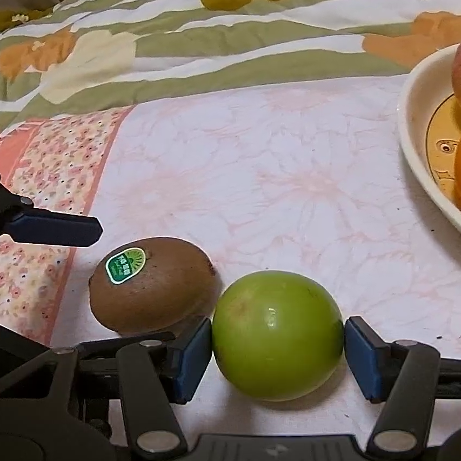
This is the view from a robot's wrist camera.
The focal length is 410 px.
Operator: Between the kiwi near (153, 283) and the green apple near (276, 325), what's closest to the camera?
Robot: The green apple, by the look of it.
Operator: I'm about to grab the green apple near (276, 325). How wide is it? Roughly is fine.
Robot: That'd be about 4 cm.
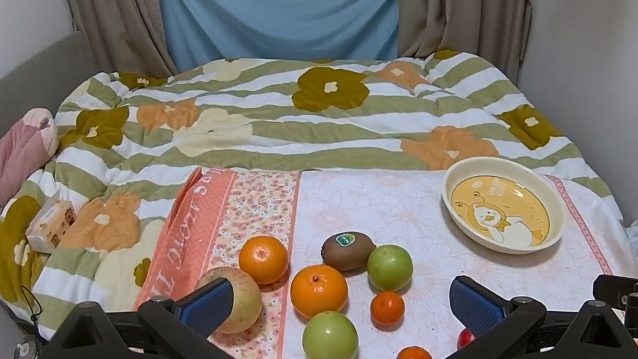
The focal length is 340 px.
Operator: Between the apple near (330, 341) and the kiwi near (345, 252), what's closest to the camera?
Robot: The apple, by the look of it.
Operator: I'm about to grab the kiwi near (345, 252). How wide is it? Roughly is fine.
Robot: That'd be about 4 cm.
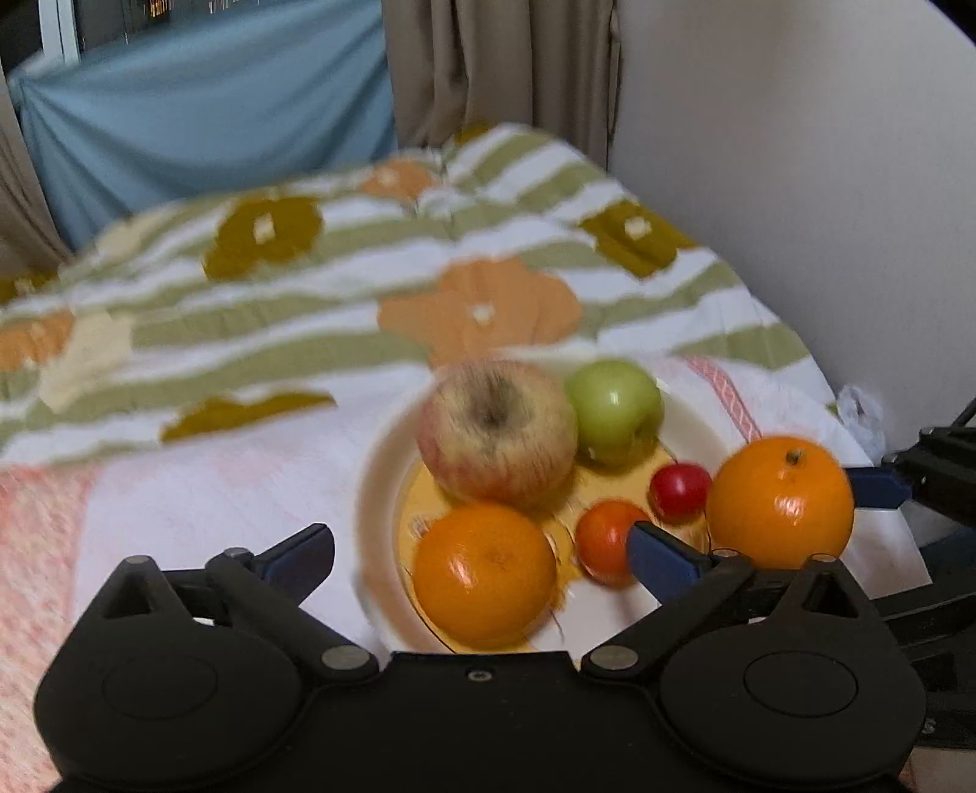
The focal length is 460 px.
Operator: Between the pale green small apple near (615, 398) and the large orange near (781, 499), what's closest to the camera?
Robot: The large orange, by the look of it.
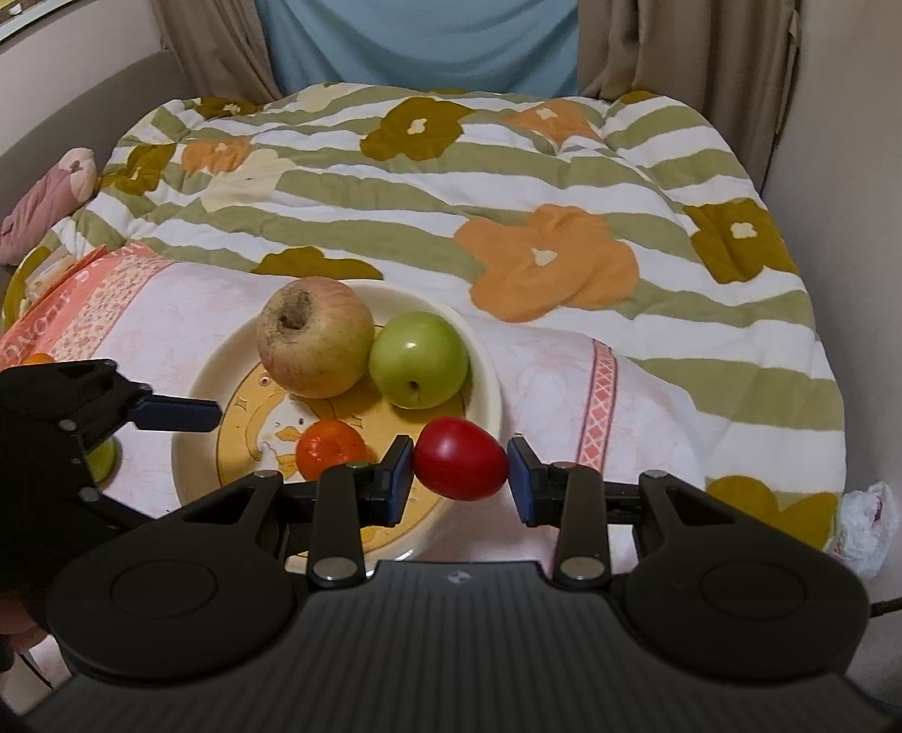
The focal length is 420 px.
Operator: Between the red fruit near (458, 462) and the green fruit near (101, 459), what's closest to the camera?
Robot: The red fruit, by the look of it.
